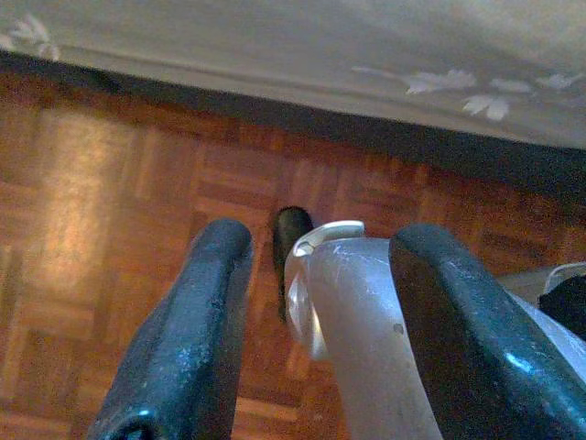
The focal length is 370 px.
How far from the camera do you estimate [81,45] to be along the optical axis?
13.77 inches

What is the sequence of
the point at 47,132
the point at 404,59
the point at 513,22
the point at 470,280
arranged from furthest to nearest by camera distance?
the point at 47,132 → the point at 404,59 → the point at 513,22 → the point at 470,280

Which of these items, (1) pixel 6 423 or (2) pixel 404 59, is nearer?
(2) pixel 404 59

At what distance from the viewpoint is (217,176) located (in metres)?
0.665

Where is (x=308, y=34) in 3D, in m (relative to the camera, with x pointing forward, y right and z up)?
(0.263, 0.009, 0.133)

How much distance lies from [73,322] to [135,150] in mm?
338

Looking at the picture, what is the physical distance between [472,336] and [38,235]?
0.774 meters

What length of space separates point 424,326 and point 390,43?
23.4 centimetres

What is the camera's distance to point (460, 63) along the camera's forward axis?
0.883 feet

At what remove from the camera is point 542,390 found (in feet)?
0.176

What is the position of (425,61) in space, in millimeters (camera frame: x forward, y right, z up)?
(273, 97, 118)

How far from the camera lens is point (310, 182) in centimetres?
67.5

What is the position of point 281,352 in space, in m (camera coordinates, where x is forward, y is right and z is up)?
(0.705, -0.027, -0.251)

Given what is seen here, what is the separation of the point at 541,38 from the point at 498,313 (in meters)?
0.248

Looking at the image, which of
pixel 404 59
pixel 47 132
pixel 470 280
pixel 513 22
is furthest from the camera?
pixel 47 132

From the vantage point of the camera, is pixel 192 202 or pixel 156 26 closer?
pixel 156 26

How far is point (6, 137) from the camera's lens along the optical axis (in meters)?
0.637

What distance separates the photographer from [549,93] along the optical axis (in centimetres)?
29.1

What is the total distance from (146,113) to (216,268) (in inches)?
25.66

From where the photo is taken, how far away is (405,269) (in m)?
0.094

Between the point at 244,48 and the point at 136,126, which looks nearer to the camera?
the point at 244,48

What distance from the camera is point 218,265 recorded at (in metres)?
0.073

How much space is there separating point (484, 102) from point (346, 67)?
132 mm
